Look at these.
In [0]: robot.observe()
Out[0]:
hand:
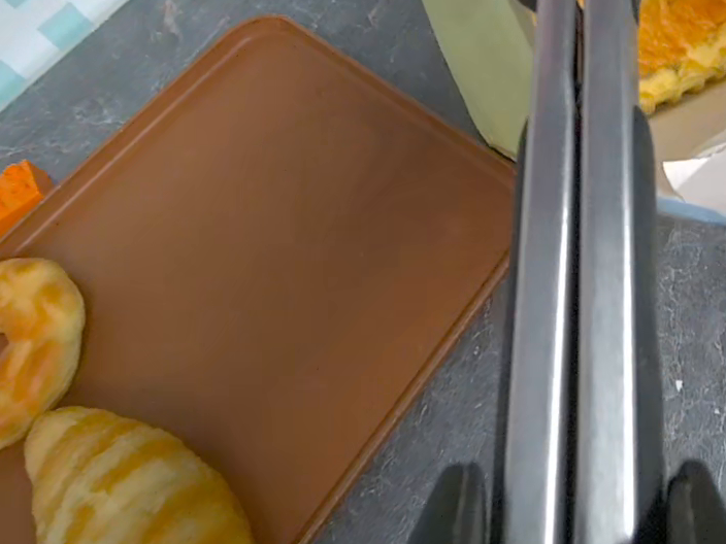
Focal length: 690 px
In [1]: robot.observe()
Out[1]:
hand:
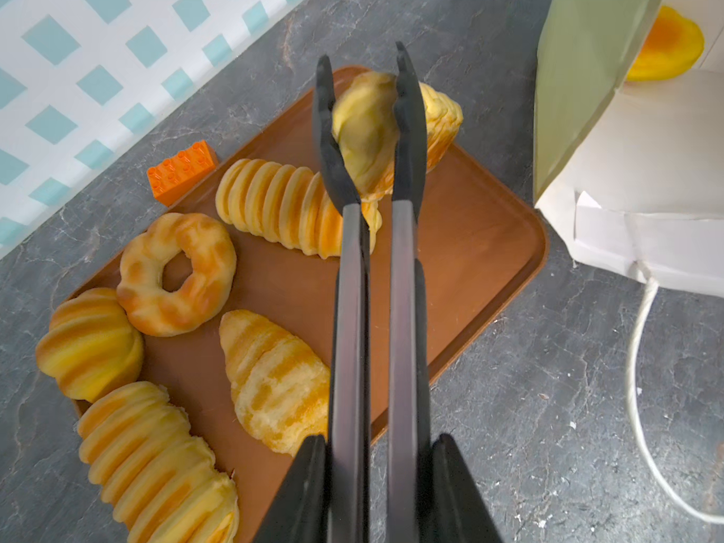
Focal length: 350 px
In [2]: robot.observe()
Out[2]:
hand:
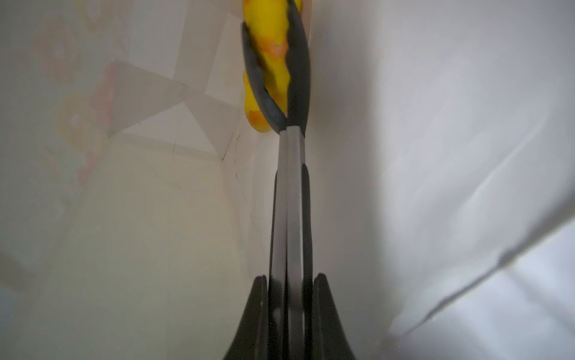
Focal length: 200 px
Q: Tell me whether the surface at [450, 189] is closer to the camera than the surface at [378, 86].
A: yes
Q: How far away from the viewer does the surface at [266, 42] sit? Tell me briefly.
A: Estimated at 13.4 cm.
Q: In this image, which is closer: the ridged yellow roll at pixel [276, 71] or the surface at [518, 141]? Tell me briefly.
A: The surface at [518, 141] is closer.
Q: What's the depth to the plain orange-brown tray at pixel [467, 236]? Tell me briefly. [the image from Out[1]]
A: It's 29.7 cm away.
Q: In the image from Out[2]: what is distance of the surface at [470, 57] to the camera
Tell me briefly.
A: 10.5 cm.
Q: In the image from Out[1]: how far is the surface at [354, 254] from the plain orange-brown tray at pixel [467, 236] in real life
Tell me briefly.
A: 21.1 cm
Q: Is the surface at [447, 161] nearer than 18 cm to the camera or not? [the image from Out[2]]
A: yes
